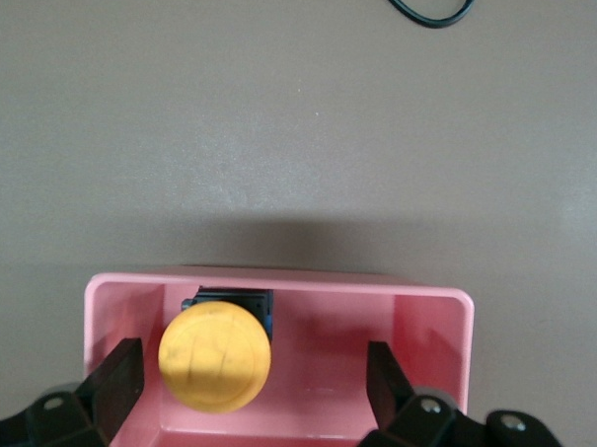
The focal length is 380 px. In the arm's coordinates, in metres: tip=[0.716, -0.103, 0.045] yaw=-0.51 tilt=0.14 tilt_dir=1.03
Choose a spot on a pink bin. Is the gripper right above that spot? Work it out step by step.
Pink bin: pixel (313, 403)
Where the gripper would land: (258, 350)
Offset right in the image ≈ 0.026 m
Offset up in the image ≈ -0.045 m
Image right, in the arm's axes = (cos(yaw), sin(yaw)) = (cos(-0.51), sin(-0.51)) = (0.873, -0.488)
Image up, in the arm's axes = (-sin(yaw), cos(yaw)) = (0.488, 0.873)
Move = offset right × image right + offset up × image up = 0.026 × (0.873, -0.488) + (-0.045) × (0.488, 0.873) = (0.001, -0.052) m
New position = tip + move = (0.716, -0.103) + (0.001, -0.052) = (0.717, -0.155) m
Length of the move = √(0.001² + (-0.052)²) = 0.052 m
Lined up (within 0.02 m)? 0.052 ≥ 0.02, so no
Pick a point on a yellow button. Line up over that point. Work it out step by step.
Yellow button: pixel (214, 350)
Where the gripper would land: (258, 350)
Offset right in the image ≈ -0.013 m
Offset up in the image ≈ 0.012 m
Image right, in the arm's axes = (cos(yaw), sin(yaw)) = (cos(-0.51), sin(-0.51)) = (0.873, -0.488)
Image up, in the arm's axes = (-sin(yaw), cos(yaw)) = (0.488, 0.873)
Move = offset right × image right + offset up × image up = -0.013 × (0.873, -0.488) + 0.012 × (0.488, 0.873) = (-0.005, 0.017) m
New position = tip + move = (0.716, -0.103) + (-0.005, 0.017) = (0.711, -0.086) m
Length of the move = √((-0.005)² + 0.017²) = 0.018 m
Lined up before moving (within 0.02 m)? 0.018 < 0.02, so yes
